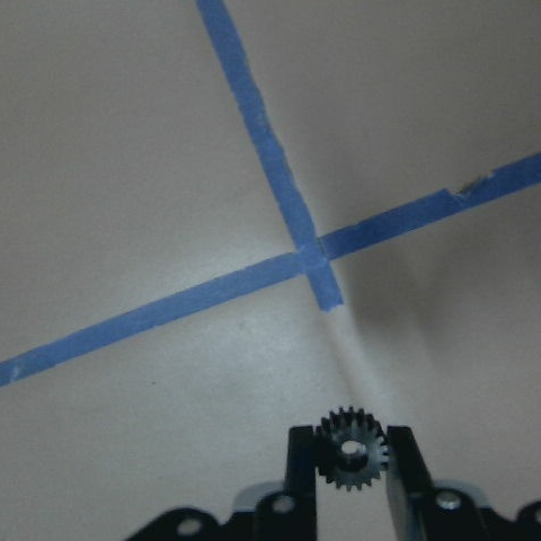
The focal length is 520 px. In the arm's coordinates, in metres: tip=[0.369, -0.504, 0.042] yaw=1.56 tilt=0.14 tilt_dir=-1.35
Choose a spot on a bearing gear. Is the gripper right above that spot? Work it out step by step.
Bearing gear: at (352, 442)
Spot straight below the gripper: (349, 459)
Gap right in the image ~ 0.001 m
Gap up in the image ~ 0.006 m
Image right, in the arm's axes = (cos(yaw), sin(yaw)) = (cos(1.56), sin(1.56)) = (0.011, 1.000)
Image up, in the arm's axes = (-sin(yaw), cos(yaw)) = (-1.000, 0.011)
Move = gap right * image right + gap up * image up = 0.001 * (0.011, 1.000) + 0.006 * (-1.000, 0.011) = (-0.006, 0.001) m
New position = tip + move = (0.369, -0.504) + (-0.006, 0.001) = (0.363, -0.503) m
Distance to move = sqrt((-0.006)**2 + 0.001**2) = 0.006 m
Lined up (within 0.02 m)? 0.006 < 0.02, so yes
